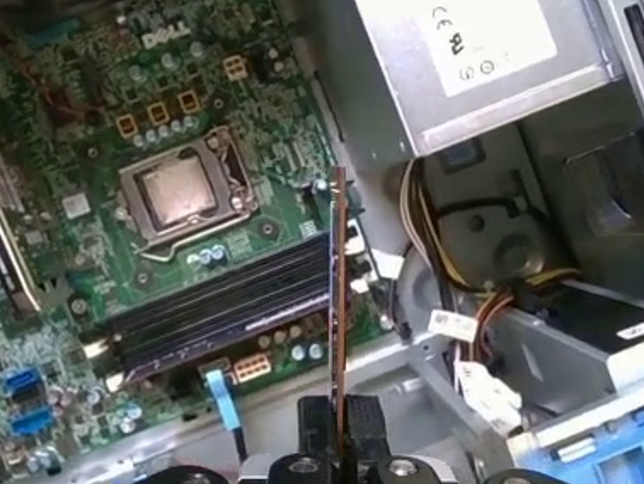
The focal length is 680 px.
Prompt: Estimate the camera's range to the surface at (97, 183). No need to be exact. Tell me briefly.
Response: About 367 millimeters.

Prompt: What is the depth separation between the surface at (385, 9) and the surface at (89, 167), the farther of the two? No need to be exact. Tell me briefly.
Response: The surface at (89, 167) is 132 millimeters farther back.

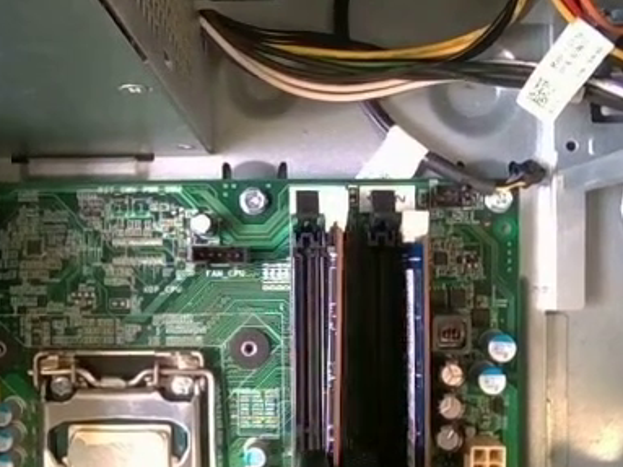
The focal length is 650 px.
Prompt: Estimate the camera's range to the surface at (57, 225). No need to be exact. Tell me briefly.
Response: About 188 millimeters.

Prompt: What is the depth separation between the surface at (160, 134) and the surface at (90, 161), the farther of the two? No need to be exact. Tell me briefly.
Response: The surface at (90, 161) is 27 millimeters farther back.

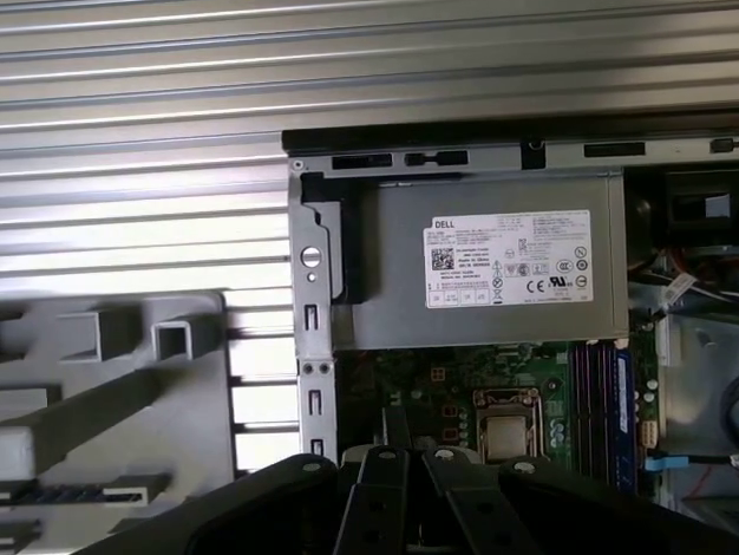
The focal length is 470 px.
Prompt: Estimate the camera's range to the surface at (141, 207). No need to be exact. Tell me briefly.
Response: About 382 millimeters.

Prompt: What is the depth separation between the surface at (367, 131) and the surface at (14, 51), the farther of the two? No need to be exact. Tell me briefly.
Response: The surface at (14, 51) is 174 millimeters farther back.

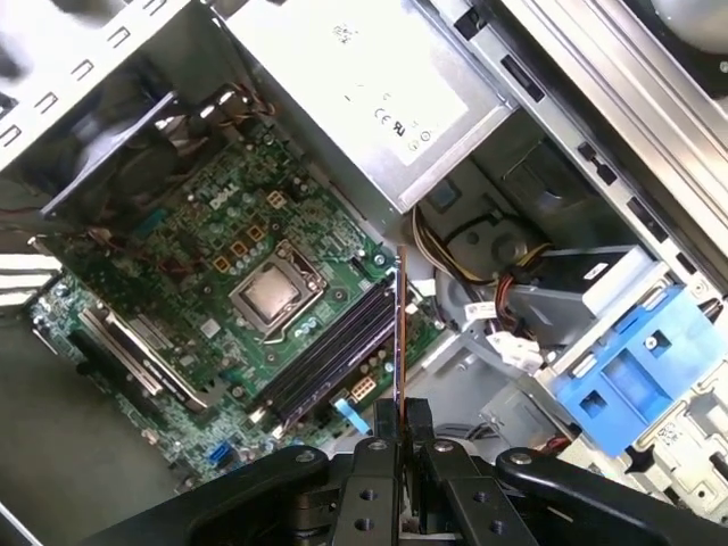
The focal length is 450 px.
Prompt: Estimate the camera's range to the surface at (74, 395). No need to be exact. Tell me briefly.
Response: About 339 millimeters.

Prompt: What is the depth separation between the surface at (573, 369) and the surface at (49, 480), the farther of the two? No need to be exact. Tell me briefly.
Response: The surface at (49, 480) is 45 millimeters farther back.

